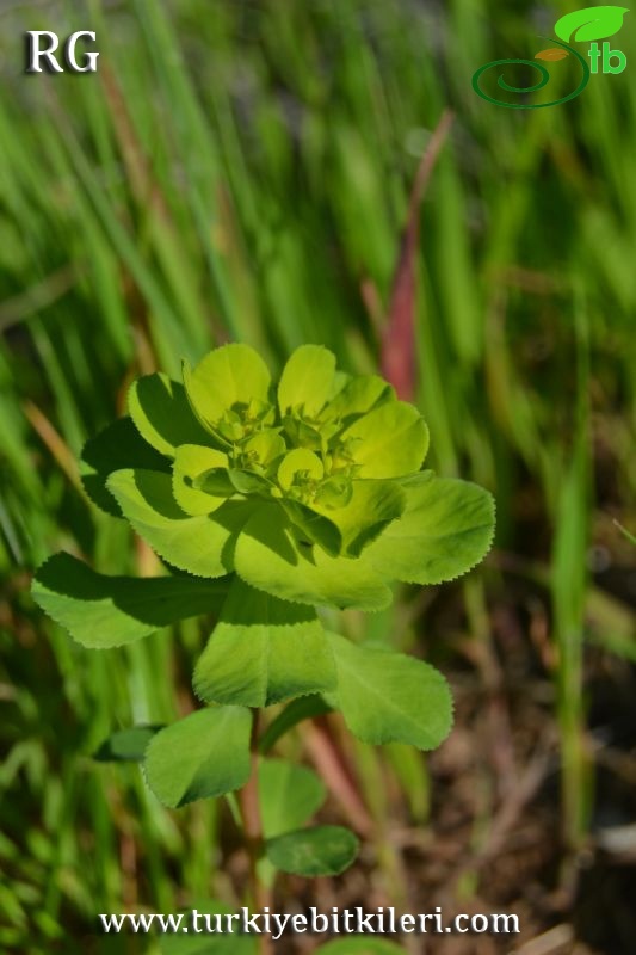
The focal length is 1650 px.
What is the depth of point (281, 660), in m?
0.230
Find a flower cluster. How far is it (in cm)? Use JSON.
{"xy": [296, 480], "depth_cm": 23.2}
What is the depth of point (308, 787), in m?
0.282
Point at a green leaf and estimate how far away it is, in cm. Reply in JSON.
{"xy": [117, 602], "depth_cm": 24.2}
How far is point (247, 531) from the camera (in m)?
0.233
